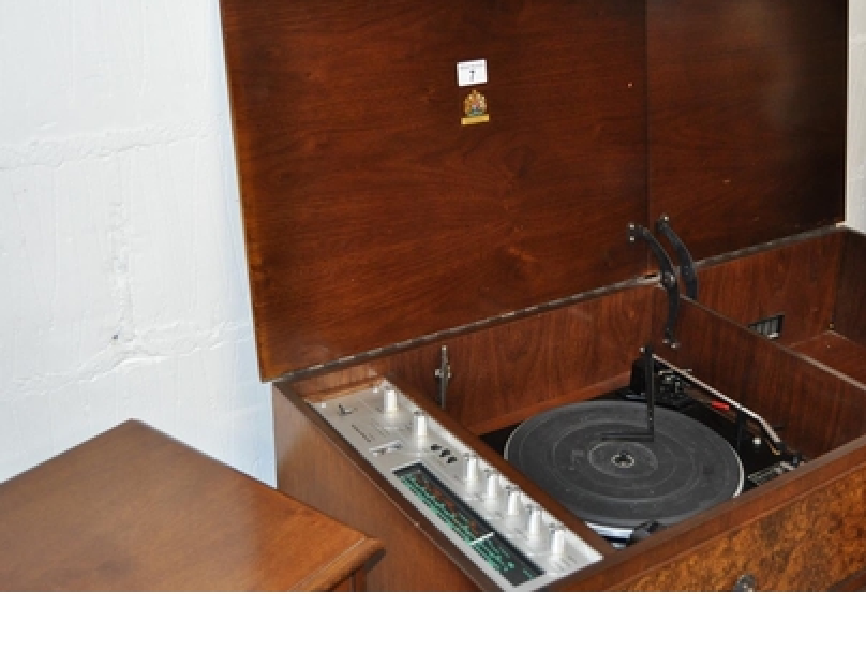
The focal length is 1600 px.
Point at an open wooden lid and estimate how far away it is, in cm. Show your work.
Pixel: (517, 123)
Edges: (239, 174), (843, 58)
Span in pixels = √((843 - 239)² + (174 - 58)²) = 615 px
Physical span ≈ 88.0 cm
Depth = focal length × physical span / span in pixels = 1600 × 88.0 / 615 = 228.9 cm
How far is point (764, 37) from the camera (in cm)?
258.0
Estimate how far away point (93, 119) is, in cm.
198.9
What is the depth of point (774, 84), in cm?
262.5
